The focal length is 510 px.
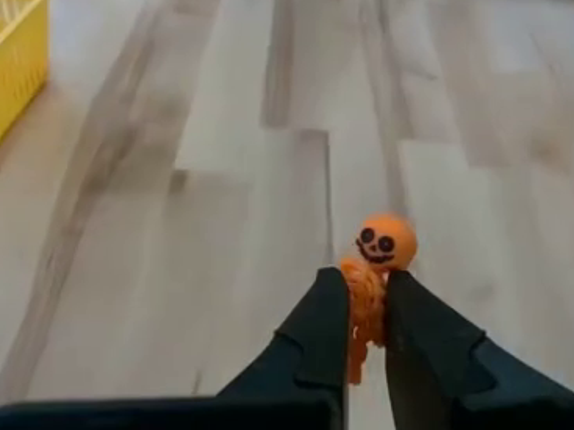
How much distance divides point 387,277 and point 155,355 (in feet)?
0.464

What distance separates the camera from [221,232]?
25.8 cm

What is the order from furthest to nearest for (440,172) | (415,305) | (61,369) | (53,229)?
1. (440,172)
2. (53,229)
3. (61,369)
4. (415,305)

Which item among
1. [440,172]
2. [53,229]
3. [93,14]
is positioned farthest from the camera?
[93,14]

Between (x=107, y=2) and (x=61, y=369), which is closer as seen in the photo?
(x=61, y=369)

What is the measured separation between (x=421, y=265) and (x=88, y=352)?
157 mm

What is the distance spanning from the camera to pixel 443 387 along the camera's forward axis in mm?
61

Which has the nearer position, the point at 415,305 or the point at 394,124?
the point at 415,305

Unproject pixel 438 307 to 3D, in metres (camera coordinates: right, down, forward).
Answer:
(0.026, 0.016, 0.086)

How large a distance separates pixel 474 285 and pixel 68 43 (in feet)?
1.016

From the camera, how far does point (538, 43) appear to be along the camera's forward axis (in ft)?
1.364

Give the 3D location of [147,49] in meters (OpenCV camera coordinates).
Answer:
(-0.097, -0.116, 0.360)

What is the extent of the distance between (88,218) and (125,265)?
0.036 meters

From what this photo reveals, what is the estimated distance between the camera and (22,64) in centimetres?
28.5

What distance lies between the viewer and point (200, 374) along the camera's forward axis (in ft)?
0.686

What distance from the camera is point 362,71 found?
0.364 meters

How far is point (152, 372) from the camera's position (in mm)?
209

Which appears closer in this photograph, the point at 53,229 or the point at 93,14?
the point at 53,229

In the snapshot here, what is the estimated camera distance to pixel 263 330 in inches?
8.80

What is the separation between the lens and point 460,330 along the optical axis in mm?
76

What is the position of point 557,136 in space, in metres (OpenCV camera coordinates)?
(0.184, -0.053, 0.331)

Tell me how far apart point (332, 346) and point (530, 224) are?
0.799 feet

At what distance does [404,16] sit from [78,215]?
0.313m
